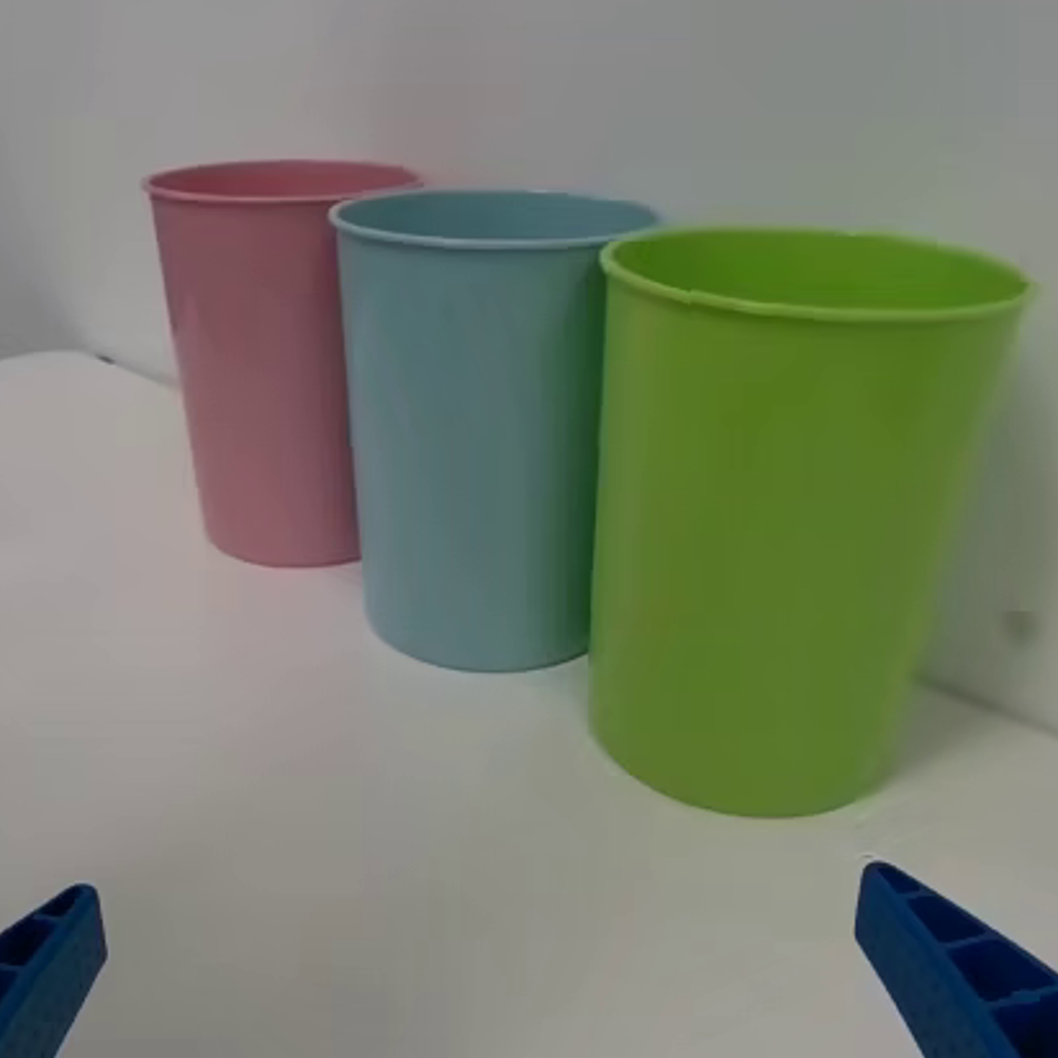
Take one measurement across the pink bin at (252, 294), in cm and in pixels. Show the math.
Physical size ~ 26.4 cm
Edges: (282, 163), (282, 563)
Apparent size = 563 - 163 = 400 px
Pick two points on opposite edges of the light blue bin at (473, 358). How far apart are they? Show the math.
Physical size ~ 26.4 cm
Edges: (494, 191), (494, 668)
Apparent size = 668 - 191 = 477 px
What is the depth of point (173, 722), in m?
0.50
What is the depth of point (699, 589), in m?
0.40
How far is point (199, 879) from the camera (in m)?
0.41
